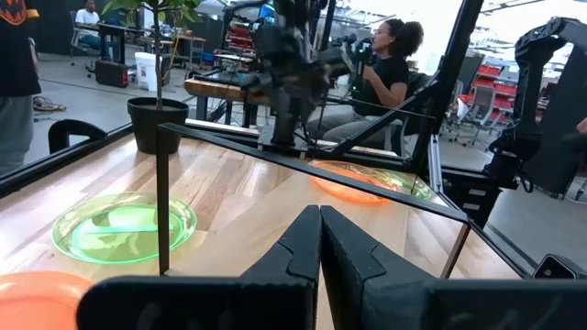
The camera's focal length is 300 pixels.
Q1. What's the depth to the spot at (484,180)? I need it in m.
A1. 0.791 metres.

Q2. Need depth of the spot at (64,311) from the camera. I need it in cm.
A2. 25.6 centimetres.

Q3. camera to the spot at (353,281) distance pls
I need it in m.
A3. 0.065 metres.

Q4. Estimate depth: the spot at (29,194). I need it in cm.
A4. 40.6 centimetres.

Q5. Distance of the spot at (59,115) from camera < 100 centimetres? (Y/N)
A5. N.

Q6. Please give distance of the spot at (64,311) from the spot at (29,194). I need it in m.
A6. 0.240 metres.

